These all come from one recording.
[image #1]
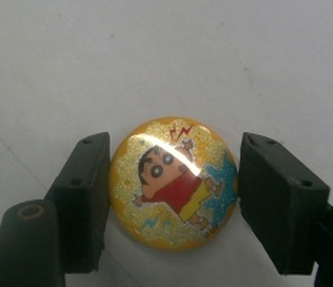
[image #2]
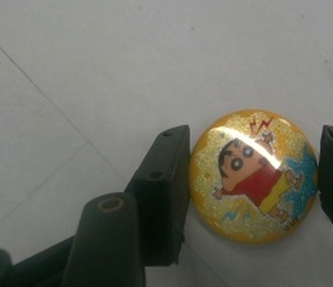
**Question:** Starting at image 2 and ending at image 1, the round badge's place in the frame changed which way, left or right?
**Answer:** Left.

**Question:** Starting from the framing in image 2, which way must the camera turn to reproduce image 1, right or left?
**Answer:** Right.

